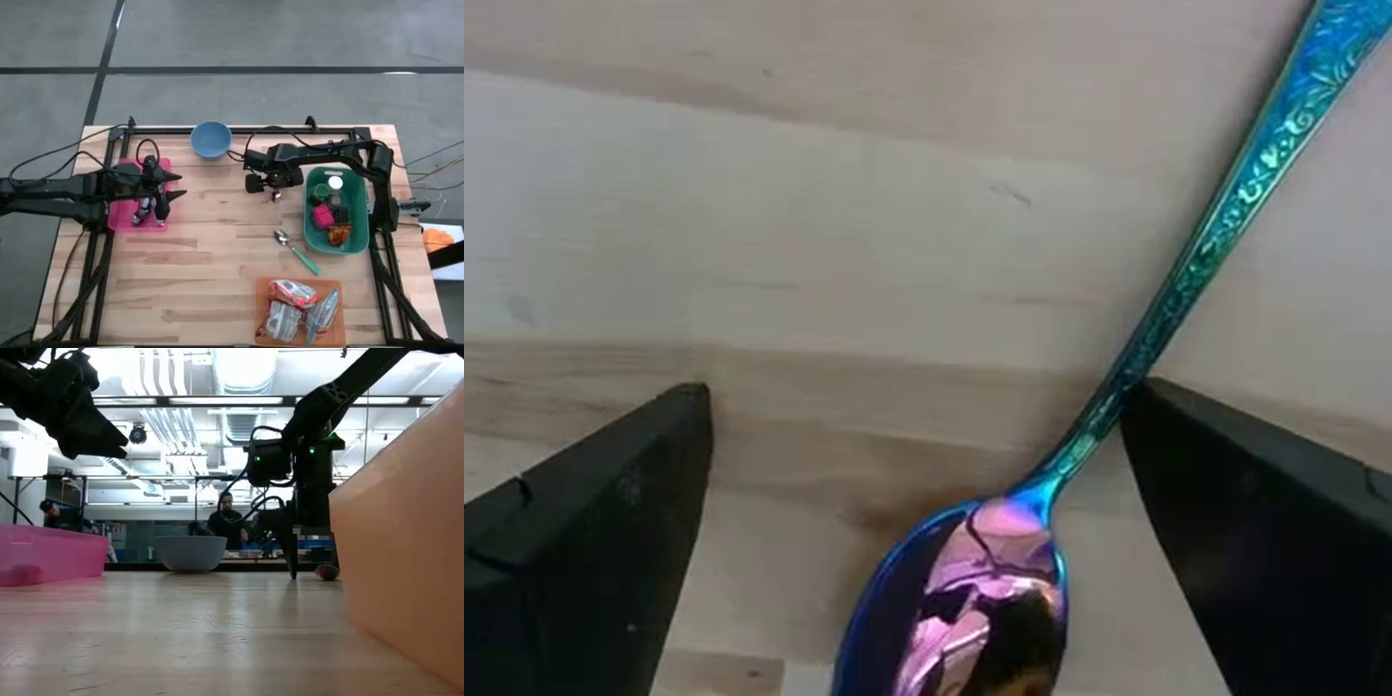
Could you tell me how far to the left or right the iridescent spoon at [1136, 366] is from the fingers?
Probably 1.3 inches to the right.
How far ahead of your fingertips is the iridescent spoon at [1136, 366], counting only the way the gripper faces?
Close to 0.4 inches.
